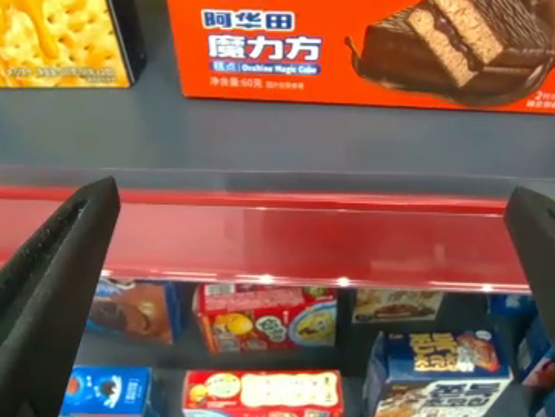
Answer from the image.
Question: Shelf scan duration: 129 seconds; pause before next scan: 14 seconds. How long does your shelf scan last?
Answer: The shelf scan lasts 129 seconds.

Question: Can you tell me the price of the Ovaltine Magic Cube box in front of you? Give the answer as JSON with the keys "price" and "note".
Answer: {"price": null, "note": "I can't tell the price from the photo."}

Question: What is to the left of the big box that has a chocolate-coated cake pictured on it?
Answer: A box with yellow crackers pictured on it is to its left.

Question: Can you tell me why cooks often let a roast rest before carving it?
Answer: Resting lets the juices settle in the meat so that less runs out when it is carved.

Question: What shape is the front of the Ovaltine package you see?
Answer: The front of the package is rectangular.

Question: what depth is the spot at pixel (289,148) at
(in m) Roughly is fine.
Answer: 0.22 meters

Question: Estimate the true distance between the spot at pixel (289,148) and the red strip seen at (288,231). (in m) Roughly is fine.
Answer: 0.04 meters

